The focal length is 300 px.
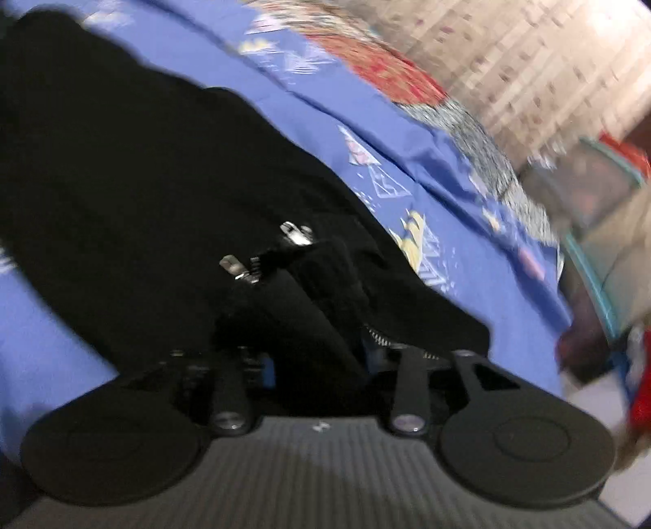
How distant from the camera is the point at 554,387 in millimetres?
337

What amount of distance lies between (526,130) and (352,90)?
1.140m

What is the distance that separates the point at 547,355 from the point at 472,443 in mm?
517

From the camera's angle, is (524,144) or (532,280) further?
(524,144)

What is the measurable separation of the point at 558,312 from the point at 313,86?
67.6cm

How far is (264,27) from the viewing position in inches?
20.06

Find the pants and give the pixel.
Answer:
(122,162)

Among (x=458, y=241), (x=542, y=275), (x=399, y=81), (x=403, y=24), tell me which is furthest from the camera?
(x=403, y=24)

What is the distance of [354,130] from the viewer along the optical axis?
474 mm

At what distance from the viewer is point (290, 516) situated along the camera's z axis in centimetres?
3.3

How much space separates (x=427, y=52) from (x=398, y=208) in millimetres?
1206

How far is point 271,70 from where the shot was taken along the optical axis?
0.470 m

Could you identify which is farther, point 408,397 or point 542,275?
point 542,275

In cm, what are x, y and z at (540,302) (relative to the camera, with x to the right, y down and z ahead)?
(47.2, 8.7, 50.9)

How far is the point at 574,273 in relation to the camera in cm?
62.9

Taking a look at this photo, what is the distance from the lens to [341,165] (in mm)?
346

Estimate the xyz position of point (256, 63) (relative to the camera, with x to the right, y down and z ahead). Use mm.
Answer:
(-111, -364, 466)

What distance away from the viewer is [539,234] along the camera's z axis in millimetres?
619
